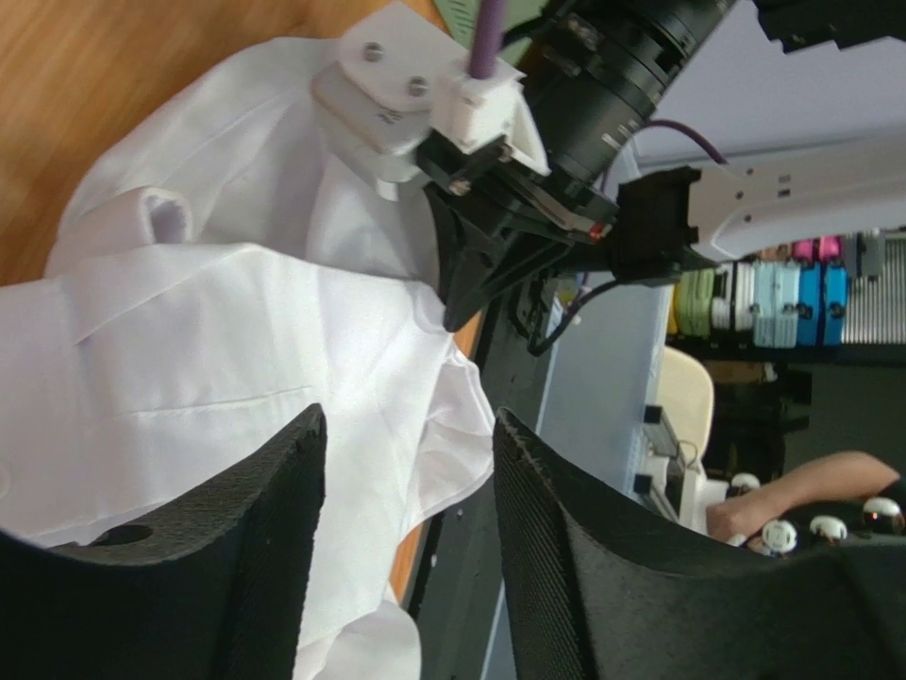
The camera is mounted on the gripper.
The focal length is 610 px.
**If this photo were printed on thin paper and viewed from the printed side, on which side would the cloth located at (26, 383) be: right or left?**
Left.

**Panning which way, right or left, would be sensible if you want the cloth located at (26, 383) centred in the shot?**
Left.

